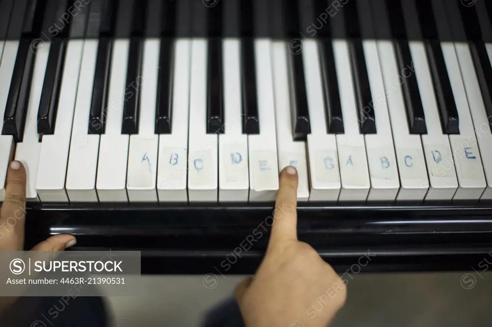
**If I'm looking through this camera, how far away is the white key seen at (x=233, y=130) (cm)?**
That's 57.1 cm.

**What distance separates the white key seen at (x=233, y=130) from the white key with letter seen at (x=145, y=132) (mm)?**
That's roughly 72 mm.

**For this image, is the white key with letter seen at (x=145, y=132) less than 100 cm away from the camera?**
yes

